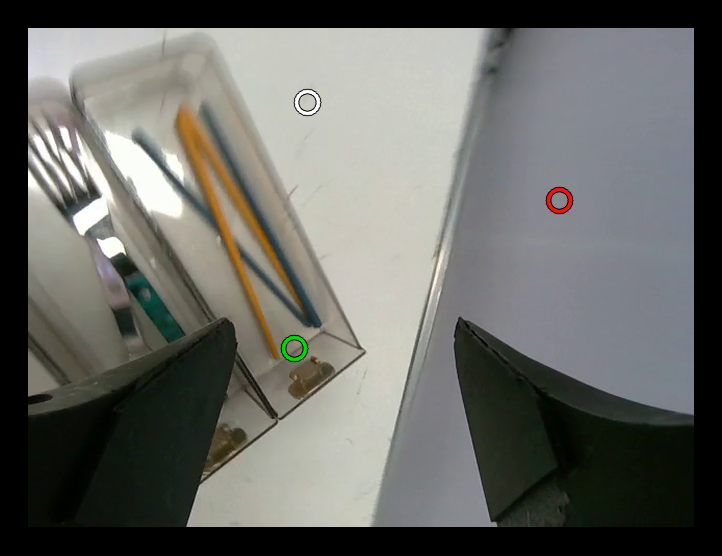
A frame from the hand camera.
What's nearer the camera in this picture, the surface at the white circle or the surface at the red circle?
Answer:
the surface at the white circle
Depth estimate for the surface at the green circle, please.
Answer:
about 34.8 cm
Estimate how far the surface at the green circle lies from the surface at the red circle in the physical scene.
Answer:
about 28.1 cm
